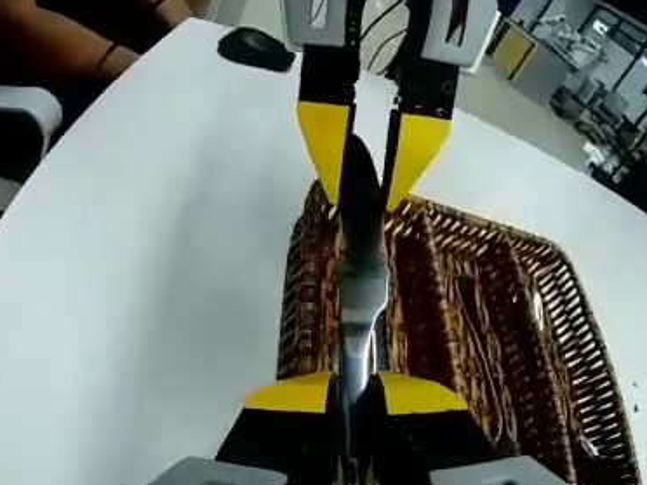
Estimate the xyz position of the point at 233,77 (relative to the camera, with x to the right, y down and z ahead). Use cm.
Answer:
(-10.5, -18.6, 38.3)

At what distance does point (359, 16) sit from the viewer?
12.3 centimetres

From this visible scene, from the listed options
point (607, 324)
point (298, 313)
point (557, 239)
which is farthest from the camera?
point (557, 239)

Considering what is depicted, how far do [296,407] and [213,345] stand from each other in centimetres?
12.3

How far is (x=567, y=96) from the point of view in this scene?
394.3cm

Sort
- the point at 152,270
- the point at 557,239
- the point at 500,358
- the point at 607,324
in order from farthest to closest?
1. the point at 557,239
2. the point at 607,324
3. the point at 500,358
4. the point at 152,270

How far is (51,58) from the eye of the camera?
0.33 m

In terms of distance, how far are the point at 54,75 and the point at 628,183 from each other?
4640 millimetres

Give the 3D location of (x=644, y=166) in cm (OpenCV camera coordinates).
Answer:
(351.9, -78.5, 285.4)

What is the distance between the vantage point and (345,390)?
12.2 centimetres

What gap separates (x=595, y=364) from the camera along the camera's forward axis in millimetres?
231

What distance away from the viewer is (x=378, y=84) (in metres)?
0.50

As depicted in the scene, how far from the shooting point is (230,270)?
0.23 meters

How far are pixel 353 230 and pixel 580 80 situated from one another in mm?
5585

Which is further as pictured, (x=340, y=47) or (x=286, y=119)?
(x=286, y=119)

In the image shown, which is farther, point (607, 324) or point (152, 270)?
point (607, 324)

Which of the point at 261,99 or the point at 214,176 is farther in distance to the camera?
the point at 261,99

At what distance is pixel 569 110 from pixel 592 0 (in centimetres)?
197.3

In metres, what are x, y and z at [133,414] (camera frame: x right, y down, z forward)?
(-0.098, 0.089, 0.155)

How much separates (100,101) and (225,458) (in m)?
0.34

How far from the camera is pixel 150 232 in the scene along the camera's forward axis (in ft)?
0.74

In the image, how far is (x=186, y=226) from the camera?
0.790ft

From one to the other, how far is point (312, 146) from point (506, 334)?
0.696ft
